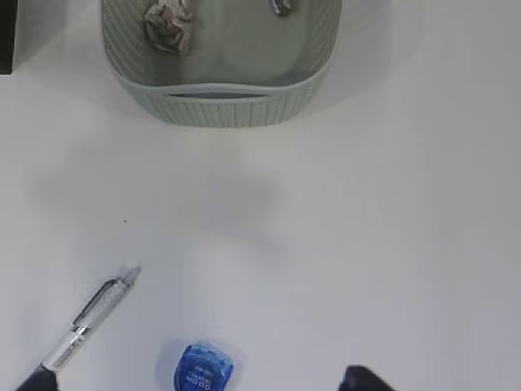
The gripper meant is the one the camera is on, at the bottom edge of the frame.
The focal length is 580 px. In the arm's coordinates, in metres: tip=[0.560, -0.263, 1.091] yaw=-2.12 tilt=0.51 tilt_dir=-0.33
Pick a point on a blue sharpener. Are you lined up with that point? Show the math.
Blue sharpener: pixel (204, 376)
Spot straight below the gripper: (237, 328)
Gap right in the picture ≈ -0.022 m
Gap up in the picture ≈ -0.032 m
Picture right, in the arm's axes = (cos(yaw), sin(yaw)) = (cos(-2.12), sin(-2.12)) = (-0.522, -0.853)
Picture up, in the arm's axes = (-sin(yaw), cos(yaw)) = (0.853, -0.522)
Move = gap right × picture right + gap up × picture up = -0.022 × (-0.522, -0.853) + (-0.032) × (0.853, -0.522) = (-0.016, 0.035) m
New position = tip + move = (0.560, -0.263) + (-0.016, 0.035) = (0.544, -0.228) m
Length of the move = √((-0.016)² + 0.035²) = 0.038 m
Lined up (within 0.02 m)? 0.038 ≥ 0.02, so no
